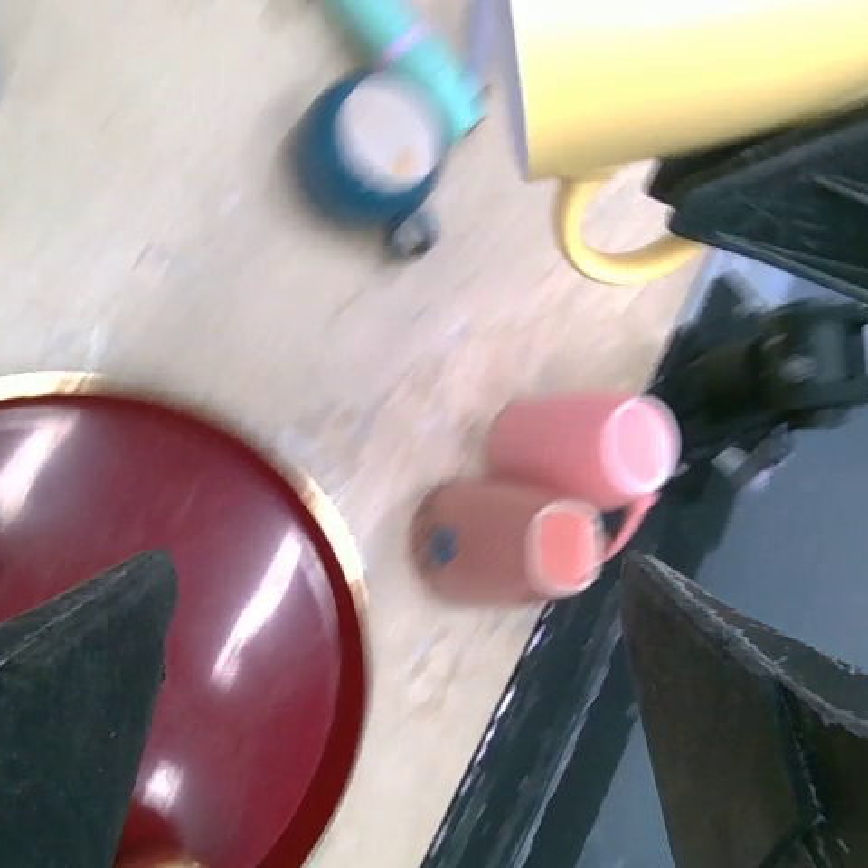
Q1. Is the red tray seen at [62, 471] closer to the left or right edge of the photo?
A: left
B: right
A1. A

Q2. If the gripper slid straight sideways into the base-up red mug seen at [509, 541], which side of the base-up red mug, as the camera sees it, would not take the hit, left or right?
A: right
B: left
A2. A

